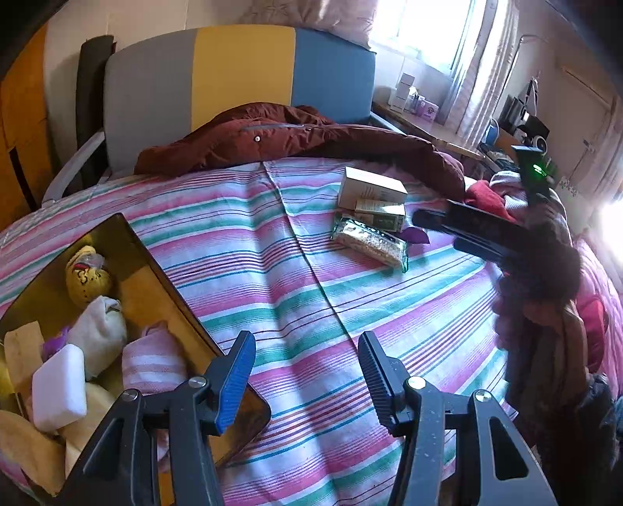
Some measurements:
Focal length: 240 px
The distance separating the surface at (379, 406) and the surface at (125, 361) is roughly 18.1 cm.
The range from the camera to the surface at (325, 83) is 74.0 cm.
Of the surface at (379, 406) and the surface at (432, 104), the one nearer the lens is the surface at (379, 406).
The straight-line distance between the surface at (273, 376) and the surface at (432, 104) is 157.7 cm.
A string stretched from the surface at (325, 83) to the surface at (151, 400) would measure 105.8 cm.
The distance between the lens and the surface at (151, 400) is 6.5 cm.
